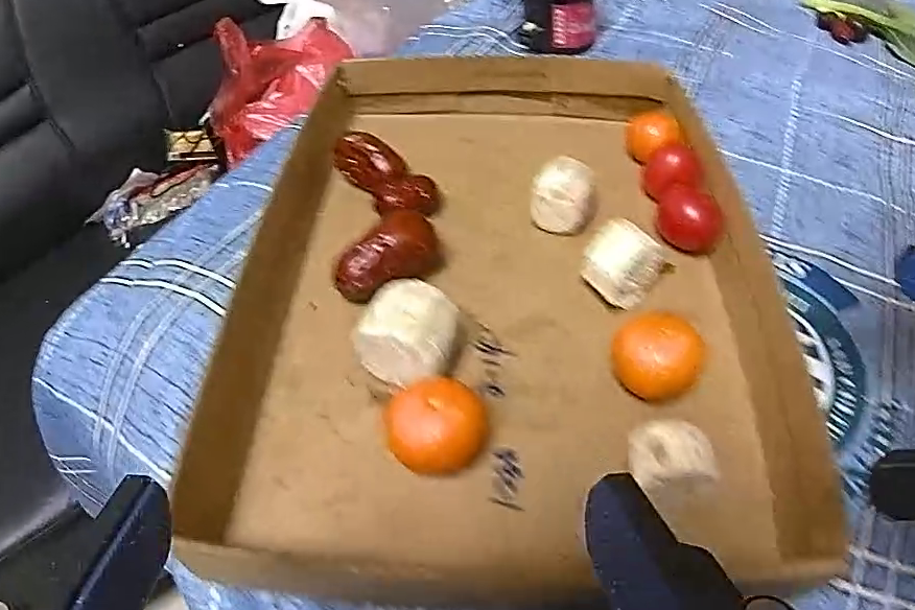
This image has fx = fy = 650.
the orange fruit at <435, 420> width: 3.3 cm
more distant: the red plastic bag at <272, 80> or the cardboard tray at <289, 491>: the red plastic bag
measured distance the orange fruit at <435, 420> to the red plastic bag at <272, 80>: 74.1 cm
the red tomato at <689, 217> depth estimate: 26.3 cm
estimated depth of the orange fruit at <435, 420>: 20.2 cm
